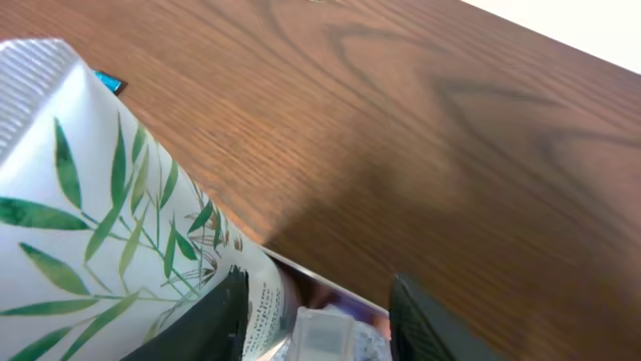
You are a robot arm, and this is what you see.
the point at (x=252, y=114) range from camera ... 10.9 in.
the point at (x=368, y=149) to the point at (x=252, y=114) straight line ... 4.0 in.
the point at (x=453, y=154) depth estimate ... 10.3 in.
